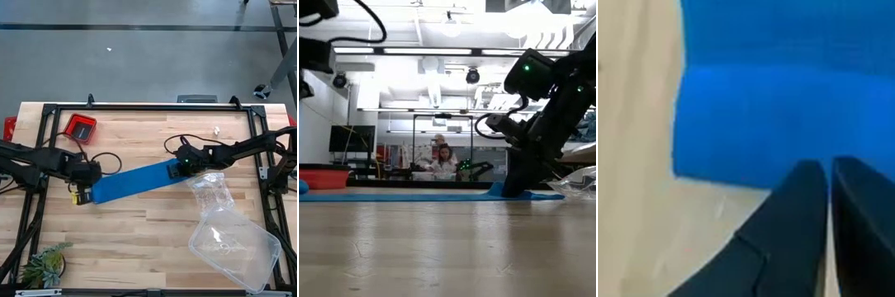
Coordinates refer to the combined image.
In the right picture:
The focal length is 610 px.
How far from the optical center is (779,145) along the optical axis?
0.597ft

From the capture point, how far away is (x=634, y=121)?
0.195m

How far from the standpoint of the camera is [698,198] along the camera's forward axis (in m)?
0.198

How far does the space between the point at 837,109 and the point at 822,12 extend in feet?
0.099

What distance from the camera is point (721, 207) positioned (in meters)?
0.197

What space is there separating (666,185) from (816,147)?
5.1cm

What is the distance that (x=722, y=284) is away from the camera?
0.064m

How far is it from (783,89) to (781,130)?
12 millimetres

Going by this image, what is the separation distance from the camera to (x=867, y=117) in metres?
0.180

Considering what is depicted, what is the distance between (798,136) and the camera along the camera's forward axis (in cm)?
18.1

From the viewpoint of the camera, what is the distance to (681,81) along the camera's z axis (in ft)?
0.616

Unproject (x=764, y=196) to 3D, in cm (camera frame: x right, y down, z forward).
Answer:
(0.6, 1.5, 19.6)

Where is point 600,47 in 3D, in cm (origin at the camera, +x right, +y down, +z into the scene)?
(-4.6, -3.2, 19.2)

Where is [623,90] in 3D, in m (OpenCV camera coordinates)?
(-0.039, -0.018, 0.193)

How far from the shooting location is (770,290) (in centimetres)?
6.2
